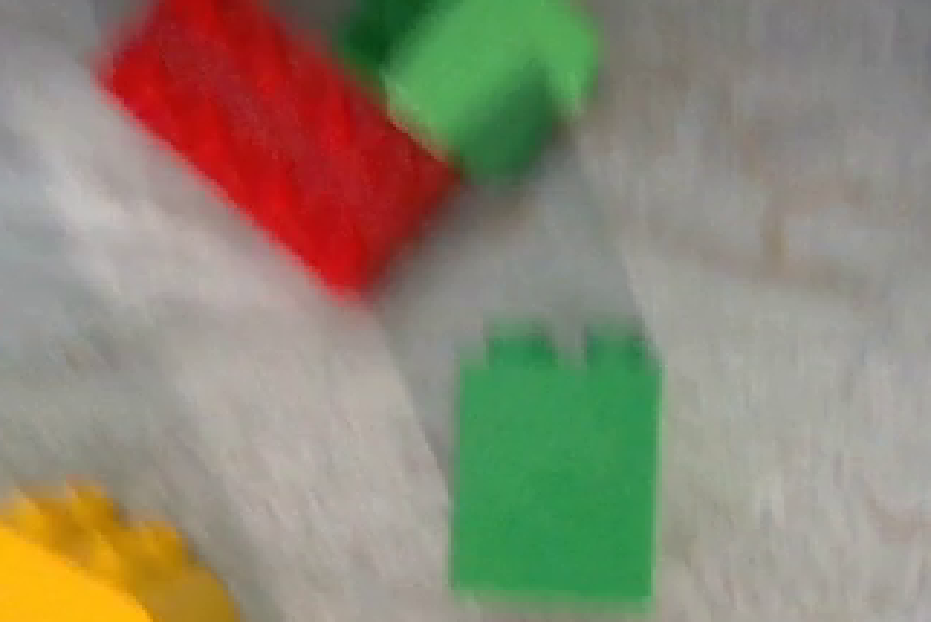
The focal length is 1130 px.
Numbering the items starting from the image's left edge, which gets number 1, the green lego seen at column 556, row 438 or the yellow lego seen at column 99, row 603? The yellow lego.
If the gripper were directly over the yellow lego seen at column 99, row 603 but should be over the green lego seen at column 556, row 438, which way should it shift to correct the error, left or right? Right.
